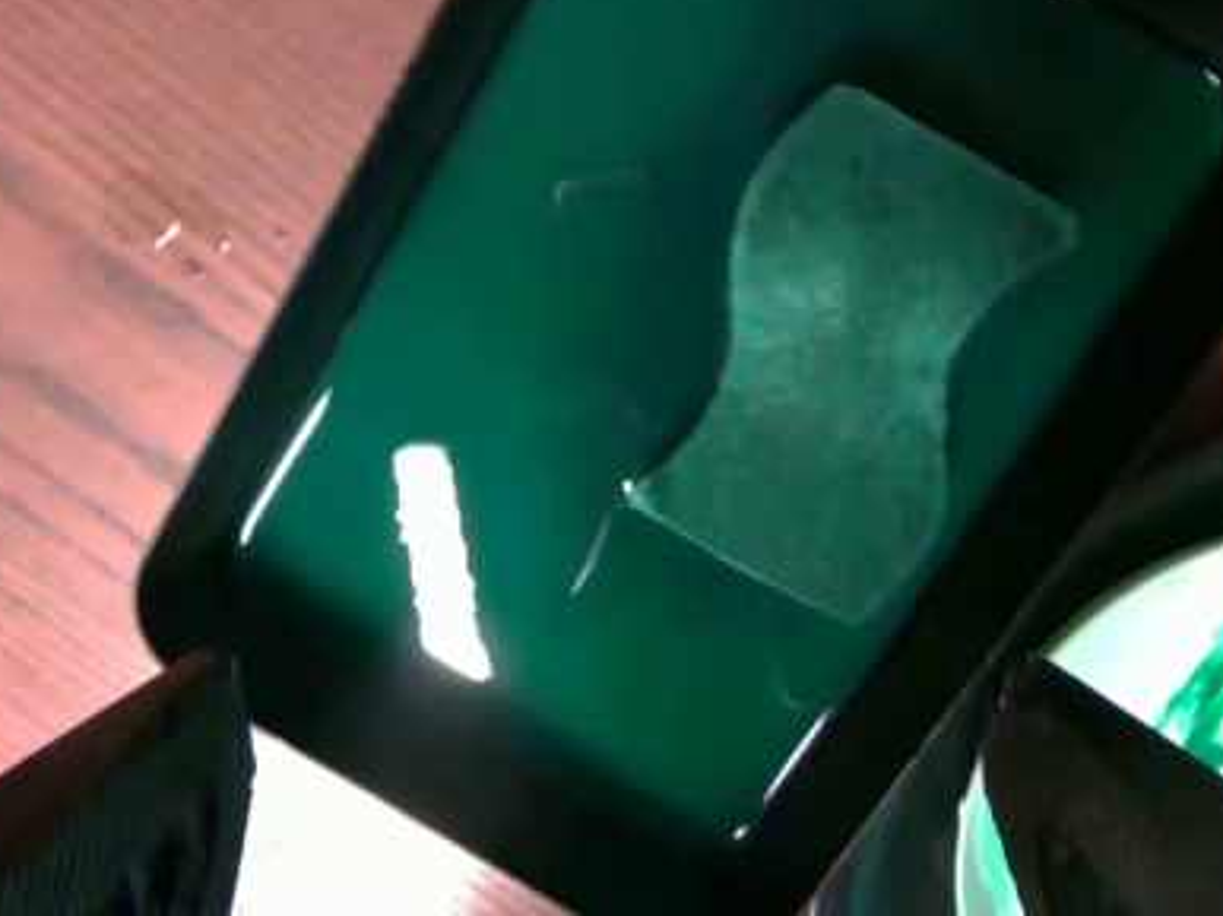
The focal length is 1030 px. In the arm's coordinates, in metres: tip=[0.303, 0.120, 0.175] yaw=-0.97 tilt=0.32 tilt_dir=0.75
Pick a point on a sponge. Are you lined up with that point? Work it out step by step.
Sponge: at (888, 232)
Spot straight below the gripper: (648, 376)
Gap right in the picture ≈ 0.057 m
Gap up in the picture ≈ 0.039 m
Picture right, in the arm's axes = (cos(yaw), sin(yaw)) = (cos(-0.97), sin(-0.97)) = (0.565, -0.825)
Picture up, in the arm's axes = (-sin(yaw), cos(yaw)) = (0.825, 0.565)
Move = gap right × picture right + gap up × picture up = 0.057 × (0.565, -0.825) + 0.039 × (0.825, 0.565) = (0.064, -0.025) m
Goal = tip + move = (0.303, 0.120) + (0.064, -0.025) = (0.367, 0.095) m
Length of the move = √(0.064² + (-0.025)²) = 0.069 m
Lined up (within 0.02 m)? 0.069 ≥ 0.02, so no
